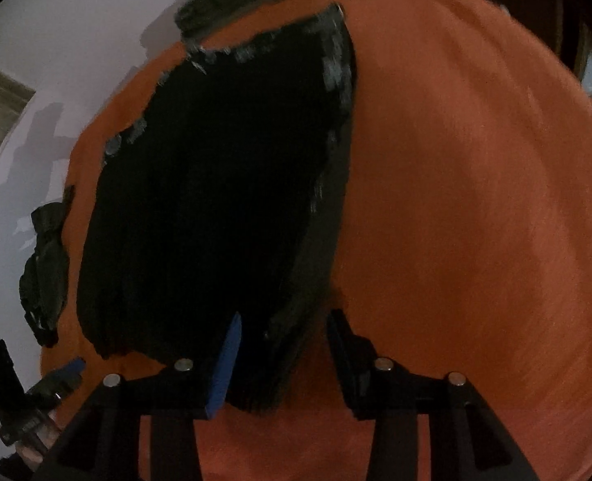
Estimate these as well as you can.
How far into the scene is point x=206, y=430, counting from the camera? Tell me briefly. Point x=206, y=430 sits 19.4 cm from the camera.
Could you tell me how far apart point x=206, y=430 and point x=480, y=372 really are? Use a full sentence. The real-world distance between point x=206, y=430 and point x=480, y=372 is approximately 25.5 cm.
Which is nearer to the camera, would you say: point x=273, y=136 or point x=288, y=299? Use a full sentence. Of point x=288, y=299 and point x=273, y=136, the one nearer the lens is point x=288, y=299.
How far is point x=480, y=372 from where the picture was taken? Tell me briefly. The camera is separated from point x=480, y=372 by 12.0 cm.
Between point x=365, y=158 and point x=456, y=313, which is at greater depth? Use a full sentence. In terms of distance to the camera, between point x=365, y=158 and point x=456, y=313 the larger belongs to point x=365, y=158.
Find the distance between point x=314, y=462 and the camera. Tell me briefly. Point x=314, y=462 has a depth from the camera of 14.6 cm.
